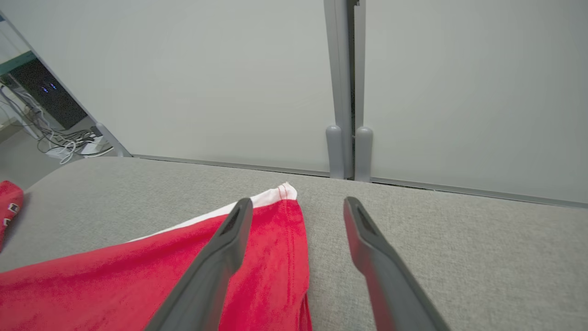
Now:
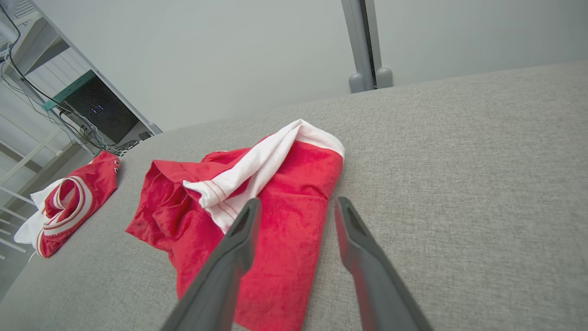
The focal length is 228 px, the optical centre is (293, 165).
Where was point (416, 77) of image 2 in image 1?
[397, 143]
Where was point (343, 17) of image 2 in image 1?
[328, 66]
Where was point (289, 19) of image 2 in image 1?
[267, 54]
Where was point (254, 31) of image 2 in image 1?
[226, 56]
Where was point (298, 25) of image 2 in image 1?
[277, 62]
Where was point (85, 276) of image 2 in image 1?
out of view
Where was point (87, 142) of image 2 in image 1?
[31, 123]
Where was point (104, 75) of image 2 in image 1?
[49, 61]
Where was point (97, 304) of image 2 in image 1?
out of view
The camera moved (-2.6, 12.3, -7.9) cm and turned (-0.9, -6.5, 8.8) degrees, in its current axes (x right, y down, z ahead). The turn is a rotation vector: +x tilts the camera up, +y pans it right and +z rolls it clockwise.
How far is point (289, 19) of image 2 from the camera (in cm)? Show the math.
Match in image 1: (267, 54)
Lens distortion: small
Corrected for the turn = (267, 54) rotated by (0.9, 6.5, -8.8) degrees = (276, 54)
Shift in y = 54 − 19 = 35 px
Pixels from centre = 54 − 165 = -111 px
Depth = (focal length × move down − pixels from centre × move ahead) / shift = (228 × 12.3 − (-111) × (-7.9)) / 35 = (2804.4 − 876.9) / 35 = 1927.5 / 35 = 55.1 cm
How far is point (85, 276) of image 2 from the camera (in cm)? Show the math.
Match in image 1: out of view, so can't triangulate
Estimated depth ≈ 26.3 cm
